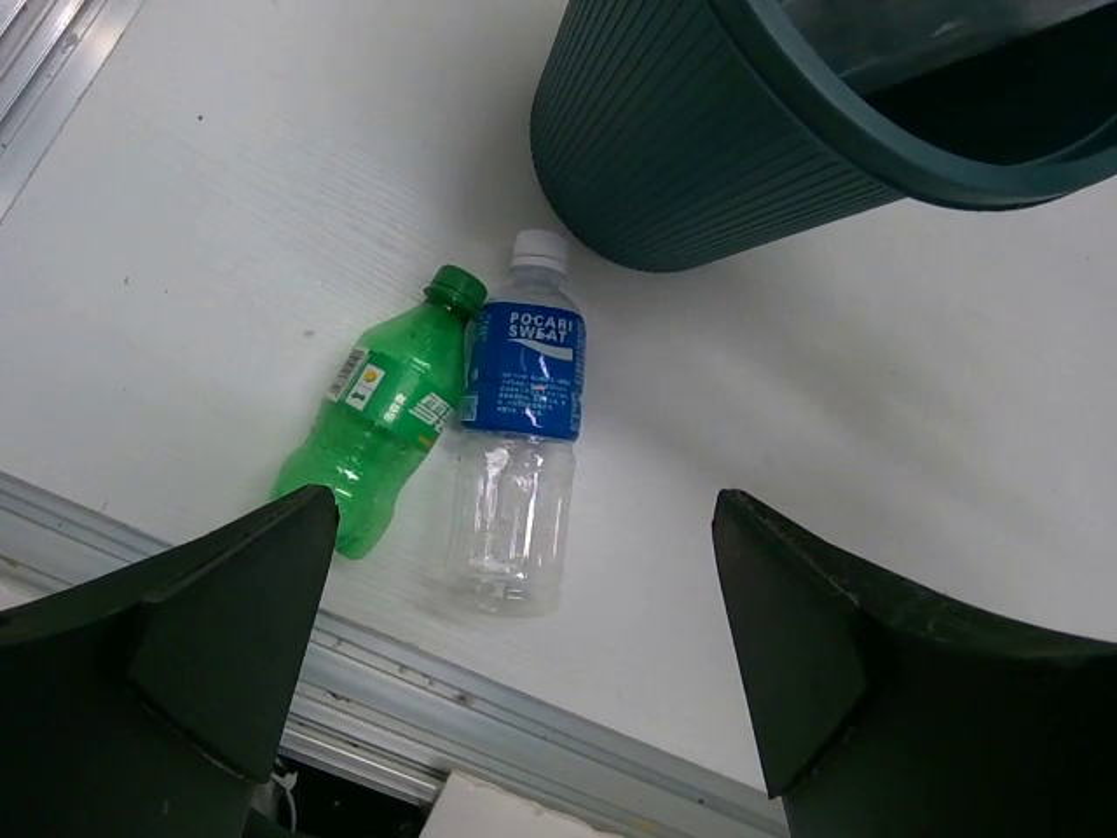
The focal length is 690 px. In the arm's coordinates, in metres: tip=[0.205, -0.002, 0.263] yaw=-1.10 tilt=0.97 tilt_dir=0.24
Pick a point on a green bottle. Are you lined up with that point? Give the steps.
Green bottle: pixel (390, 402)
Spot straight below the gripper: (403, 476)
Offset right in the picture ≈ -0.008 m
Offset up in the picture ≈ 0.037 m
Picture right, in the arm's axes = (cos(yaw), sin(yaw)) = (cos(-1.10), sin(-1.10)) = (0.454, -0.891)
Picture up, in the arm's axes = (-sin(yaw), cos(yaw)) = (0.891, 0.454)
Move = offset right × picture right + offset up × picture up = -0.008 × (0.454, -0.891) + 0.037 × (0.891, 0.454) = (0.029, 0.024) m
New position = tip + move = (0.205, -0.002) + (0.029, 0.024) = (0.234, 0.022) m
Length of the move = √(0.029² + 0.024²) = 0.038 m
Lined up (within 0.02 m)? 0.038 ≥ 0.02, so no
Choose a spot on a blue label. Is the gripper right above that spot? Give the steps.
Blue label: pixel (526, 376)
Spot straight below the gripper: (403, 476)
Offset right in the picture ≈ 0.060 m
Offset up in the picture ≈ 0.052 m
Picture right, in the arm's axes = (cos(yaw), sin(yaw)) = (cos(-1.10), sin(-1.10)) = (0.454, -0.891)
Picture up, in the arm's axes = (-sin(yaw), cos(yaw)) = (0.891, 0.454)
Move = offset right × picture right + offset up × picture up = 0.060 × (0.454, -0.891) + 0.052 × (0.891, 0.454) = (0.074, -0.030) m
New position = tip + move = (0.205, -0.002) + (0.074, -0.030) = (0.279, -0.032) m
Length of the move = √(0.074² + (-0.030)²) = 0.080 m
Lined up (within 0.02 m)? 0.080 ≥ 0.02, so no
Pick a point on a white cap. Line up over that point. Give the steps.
White cap: pixel (541, 248)
Spot straight below the gripper: (403, 476)
Offset right in the picture ≈ 0.074 m
Offset up in the picture ≈ 0.125 m
Picture right, in the arm's axes = (cos(yaw), sin(yaw)) = (cos(-1.10), sin(-1.10)) = (0.454, -0.891)
Picture up, in the arm's axes = (-sin(yaw), cos(yaw)) = (0.891, 0.454)
Move = offset right × picture right + offset up × picture up = 0.074 × (0.454, -0.891) + 0.125 × (0.891, 0.454) = (0.145, -0.009) m
New position = tip + move = (0.205, -0.002) + (0.145, -0.009) = (0.350, -0.011) m
Length of the move = √(0.145² + (-0.009)²) = 0.145 m
Lined up before moving (within 0.02 m)? 0.145 ≥ 0.02, so no
